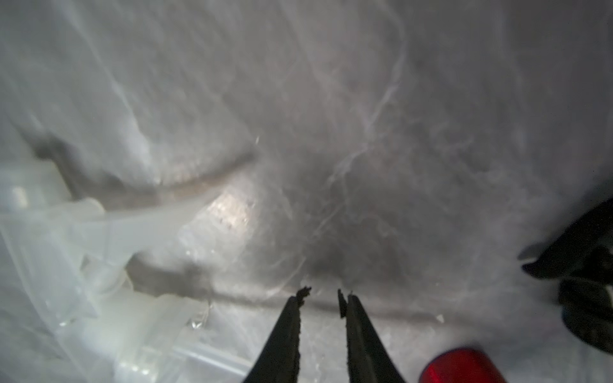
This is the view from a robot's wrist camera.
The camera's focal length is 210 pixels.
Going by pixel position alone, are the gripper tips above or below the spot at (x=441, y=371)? Above
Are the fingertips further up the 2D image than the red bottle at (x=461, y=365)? Yes
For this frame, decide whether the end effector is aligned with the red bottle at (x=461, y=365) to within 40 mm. No
